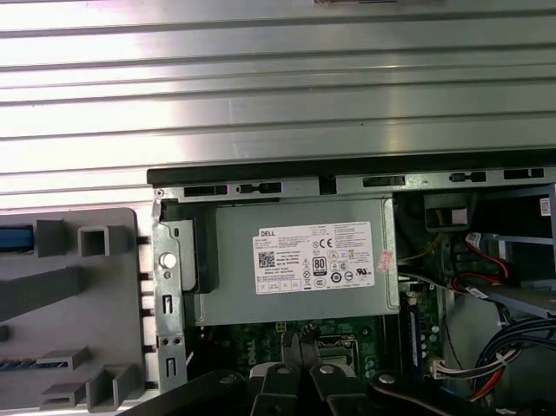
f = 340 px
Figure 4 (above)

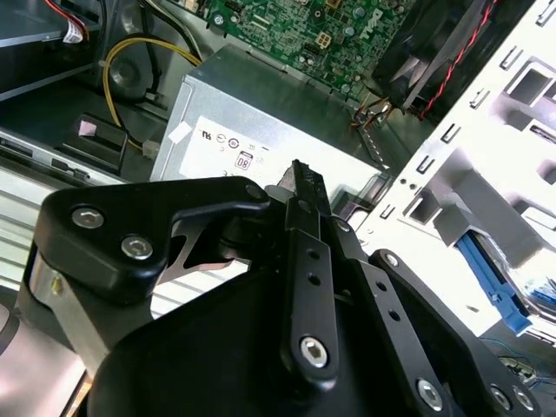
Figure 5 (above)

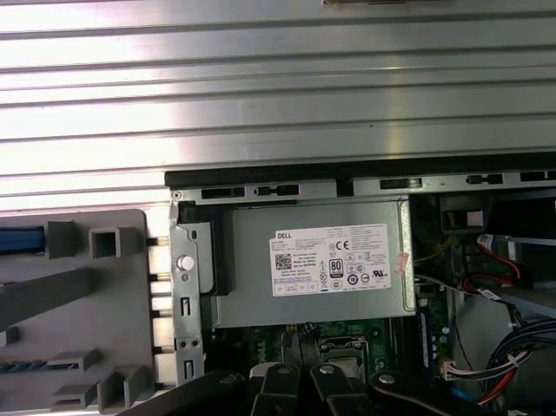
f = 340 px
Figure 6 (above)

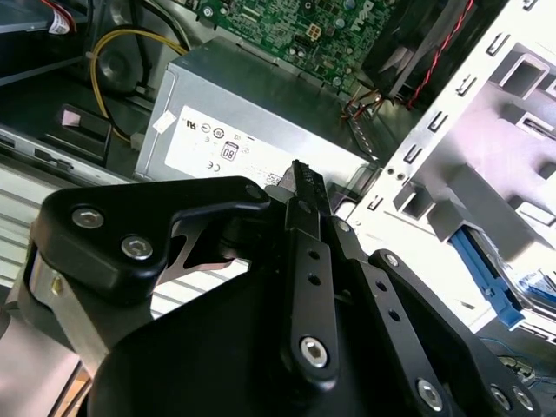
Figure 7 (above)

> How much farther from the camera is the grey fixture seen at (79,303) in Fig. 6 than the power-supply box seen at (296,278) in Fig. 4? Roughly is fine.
14 centimetres
